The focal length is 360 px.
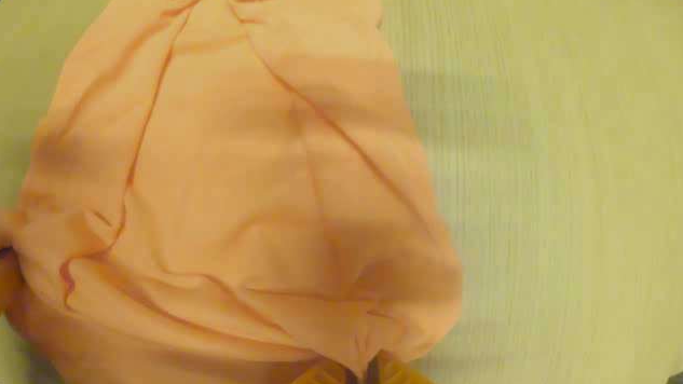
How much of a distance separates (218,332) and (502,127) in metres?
0.200

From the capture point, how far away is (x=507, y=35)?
0.199 m

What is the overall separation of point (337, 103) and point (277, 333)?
13.5cm

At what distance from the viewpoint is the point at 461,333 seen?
0.519 ft

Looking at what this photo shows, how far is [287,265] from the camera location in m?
0.160

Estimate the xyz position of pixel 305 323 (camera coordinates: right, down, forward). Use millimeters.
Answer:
(-17, 68, 148)

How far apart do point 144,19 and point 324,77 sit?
155 millimetres

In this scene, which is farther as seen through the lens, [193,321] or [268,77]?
[268,77]

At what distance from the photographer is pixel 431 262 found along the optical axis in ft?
0.513

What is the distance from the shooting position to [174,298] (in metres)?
0.156

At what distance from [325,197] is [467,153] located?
8.3cm

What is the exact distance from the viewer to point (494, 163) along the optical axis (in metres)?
0.178

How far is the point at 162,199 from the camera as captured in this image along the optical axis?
0.562ft

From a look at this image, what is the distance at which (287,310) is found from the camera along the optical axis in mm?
151

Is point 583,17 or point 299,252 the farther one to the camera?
point 583,17

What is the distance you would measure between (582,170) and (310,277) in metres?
0.174

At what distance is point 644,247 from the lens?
0.161 metres

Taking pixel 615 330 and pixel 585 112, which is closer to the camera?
pixel 615 330

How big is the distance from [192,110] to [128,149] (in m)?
0.047

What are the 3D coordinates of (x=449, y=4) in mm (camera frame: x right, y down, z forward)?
(75, -155, 207)

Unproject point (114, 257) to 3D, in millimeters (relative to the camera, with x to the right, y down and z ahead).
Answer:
(-131, 40, 165)
